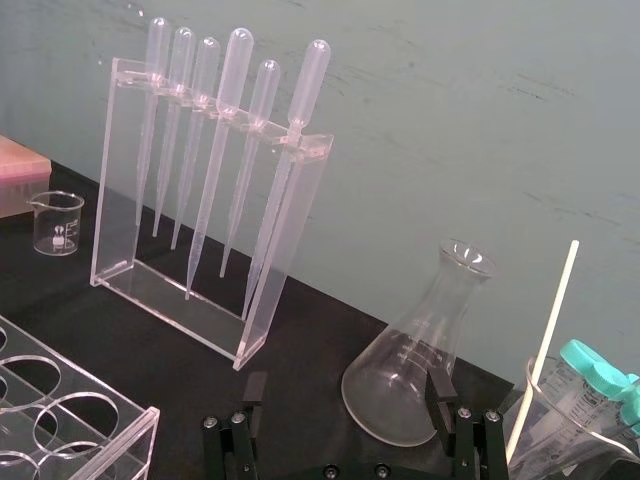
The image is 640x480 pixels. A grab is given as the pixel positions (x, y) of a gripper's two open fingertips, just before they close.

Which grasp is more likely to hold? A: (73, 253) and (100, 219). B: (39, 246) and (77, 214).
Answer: B

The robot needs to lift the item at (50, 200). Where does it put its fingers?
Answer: [[14, 227], [94, 230]]

